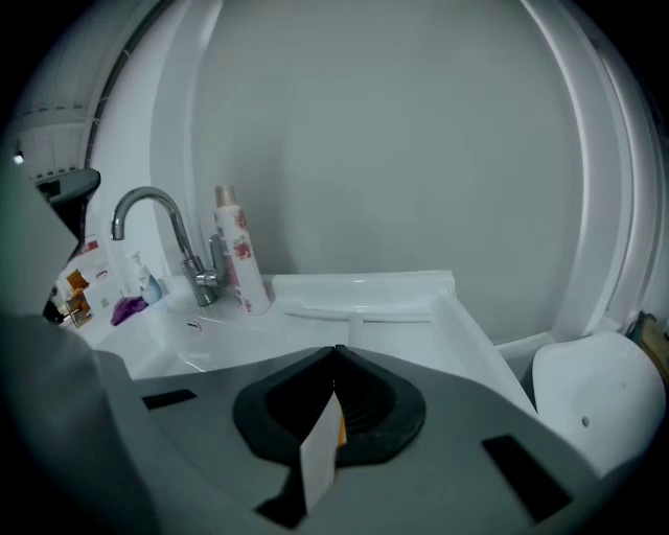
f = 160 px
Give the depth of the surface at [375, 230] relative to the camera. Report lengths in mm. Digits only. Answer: 359
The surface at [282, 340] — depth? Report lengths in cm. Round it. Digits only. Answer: 21
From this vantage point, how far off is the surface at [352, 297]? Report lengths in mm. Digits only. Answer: 265
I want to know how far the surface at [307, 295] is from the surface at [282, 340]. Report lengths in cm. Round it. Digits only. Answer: 9
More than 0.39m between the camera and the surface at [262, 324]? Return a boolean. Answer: false
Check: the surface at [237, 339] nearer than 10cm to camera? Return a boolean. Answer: false
